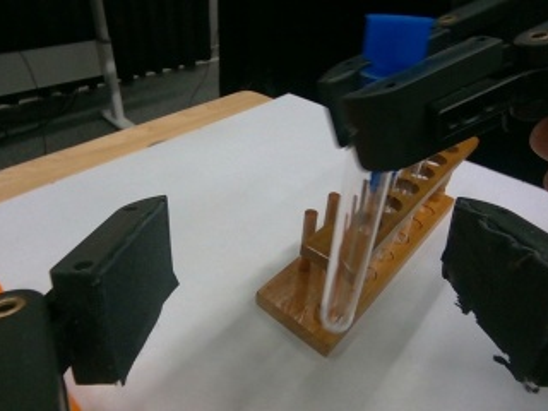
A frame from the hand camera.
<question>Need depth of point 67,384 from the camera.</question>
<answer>230 millimetres</answer>
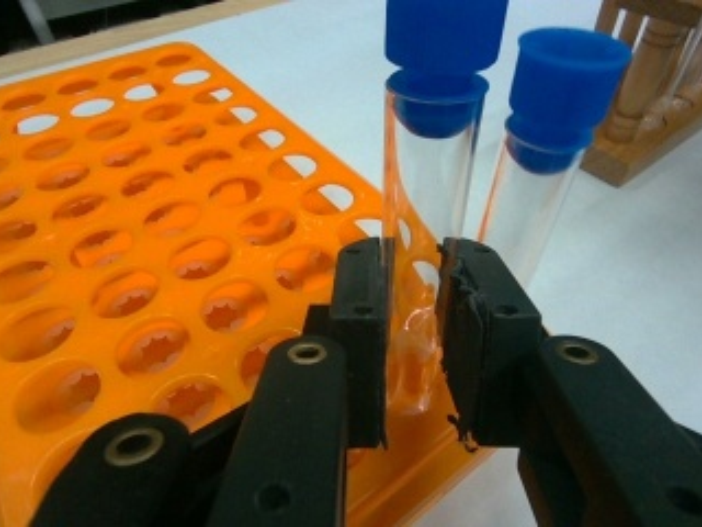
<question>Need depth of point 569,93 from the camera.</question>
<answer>66 millimetres</answer>
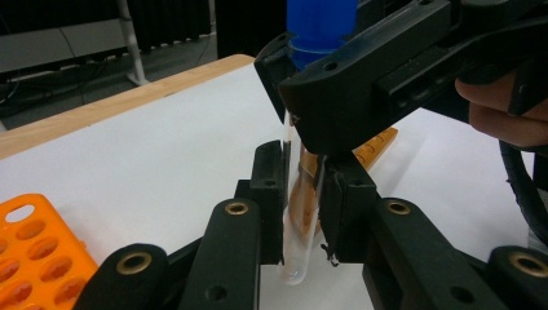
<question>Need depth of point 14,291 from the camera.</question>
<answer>169 millimetres</answer>
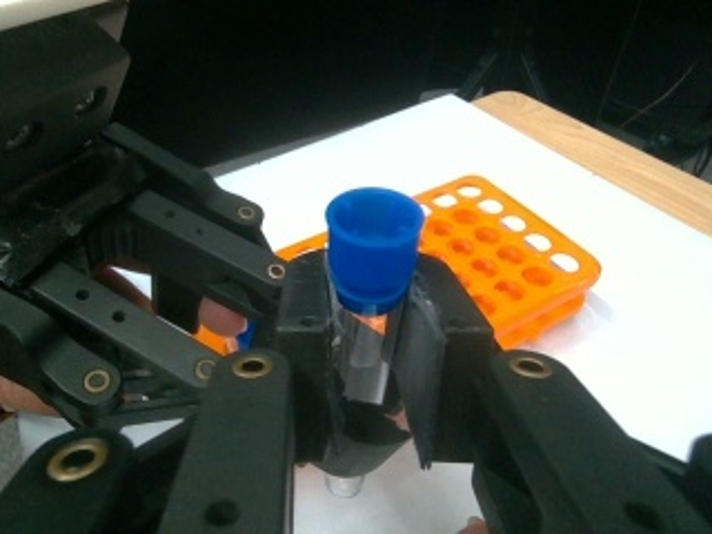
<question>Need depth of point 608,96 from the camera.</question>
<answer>1423 millimetres</answer>
